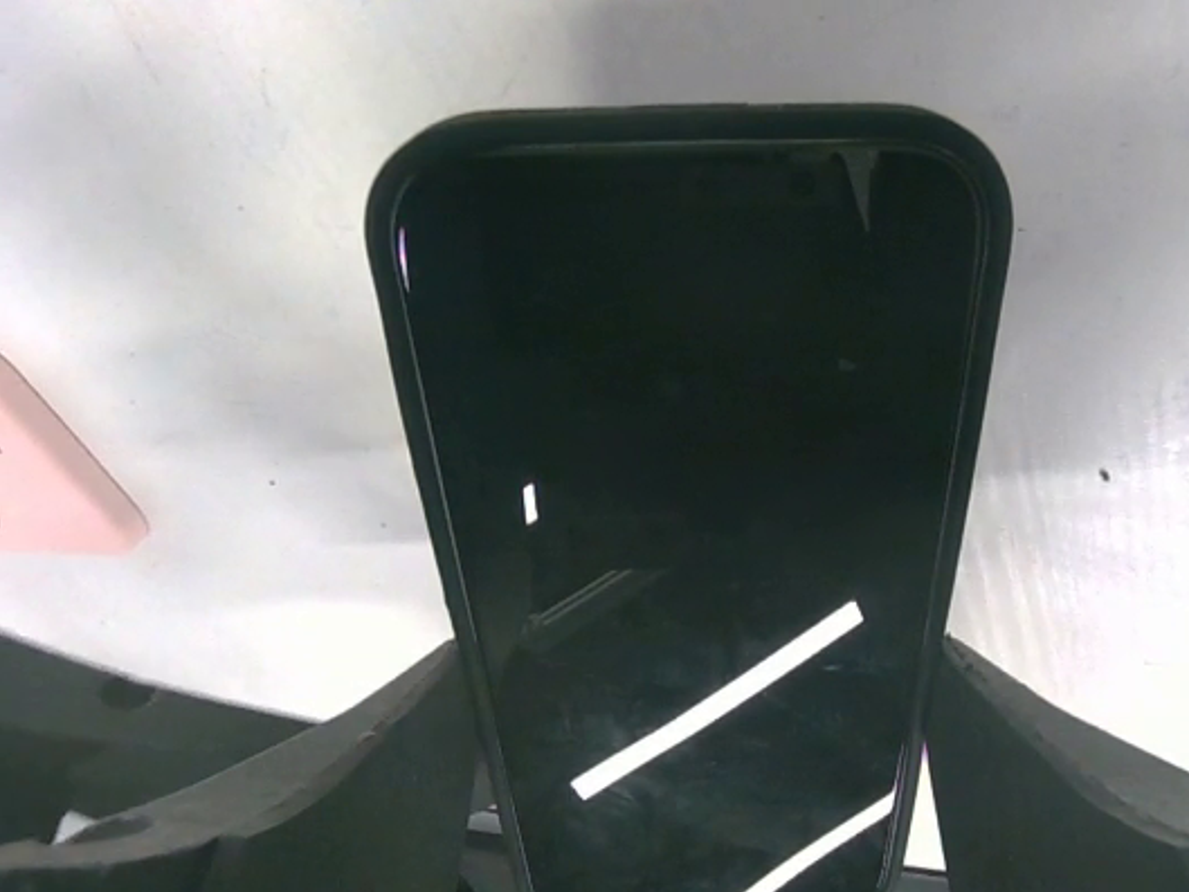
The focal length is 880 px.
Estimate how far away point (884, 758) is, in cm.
14.4
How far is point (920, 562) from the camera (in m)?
0.12
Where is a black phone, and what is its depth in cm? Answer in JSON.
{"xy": [691, 335], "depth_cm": 10.5}
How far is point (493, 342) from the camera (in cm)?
10.5
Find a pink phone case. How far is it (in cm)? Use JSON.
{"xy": [55, 502], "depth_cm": 30.5}
